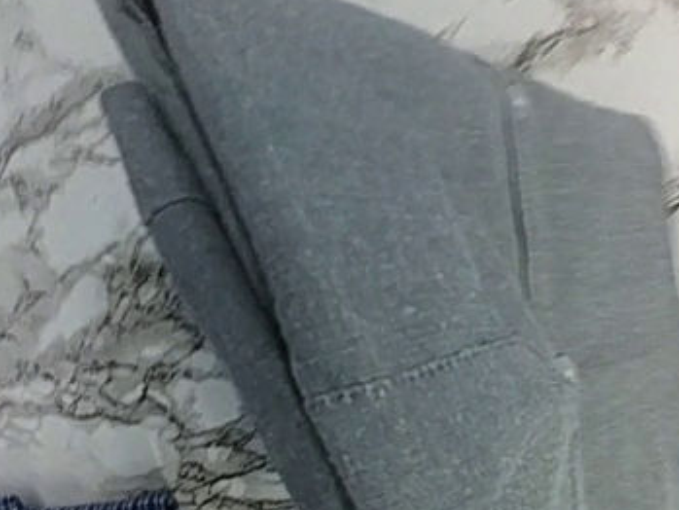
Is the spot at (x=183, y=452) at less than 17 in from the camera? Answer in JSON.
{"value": true}
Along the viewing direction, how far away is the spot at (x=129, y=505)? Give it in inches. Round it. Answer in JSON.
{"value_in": 10}
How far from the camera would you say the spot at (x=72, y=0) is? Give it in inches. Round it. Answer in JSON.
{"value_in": 11}
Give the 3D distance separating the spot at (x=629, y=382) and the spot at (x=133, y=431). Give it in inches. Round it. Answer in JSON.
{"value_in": 8}
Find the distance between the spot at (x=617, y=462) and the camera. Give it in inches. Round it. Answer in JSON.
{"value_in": 10}
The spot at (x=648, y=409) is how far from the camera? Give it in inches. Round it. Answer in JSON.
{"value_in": 10}
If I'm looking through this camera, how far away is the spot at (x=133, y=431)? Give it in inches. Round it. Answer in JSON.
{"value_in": 11}
